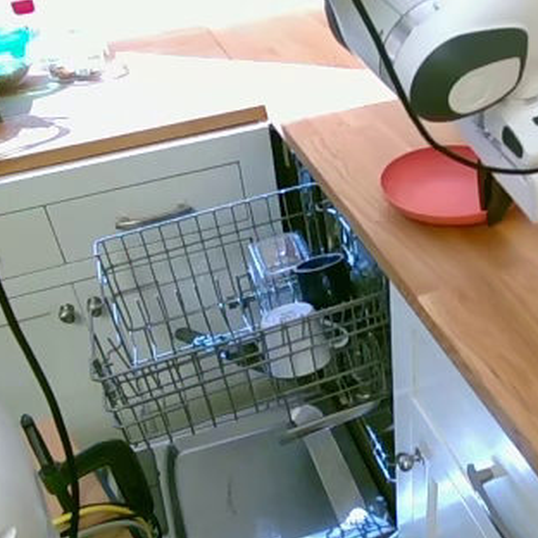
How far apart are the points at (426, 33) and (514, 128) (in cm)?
13.9
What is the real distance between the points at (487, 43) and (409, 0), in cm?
7.7
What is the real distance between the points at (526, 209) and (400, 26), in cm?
23.5
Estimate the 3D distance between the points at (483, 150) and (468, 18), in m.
0.215
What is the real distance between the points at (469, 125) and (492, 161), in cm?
5.1
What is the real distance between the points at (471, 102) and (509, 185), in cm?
16.0
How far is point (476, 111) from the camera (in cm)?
56.1
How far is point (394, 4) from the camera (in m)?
0.554
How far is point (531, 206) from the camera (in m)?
0.657
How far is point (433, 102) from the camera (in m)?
0.542
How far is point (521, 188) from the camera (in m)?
0.666
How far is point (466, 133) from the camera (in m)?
0.744
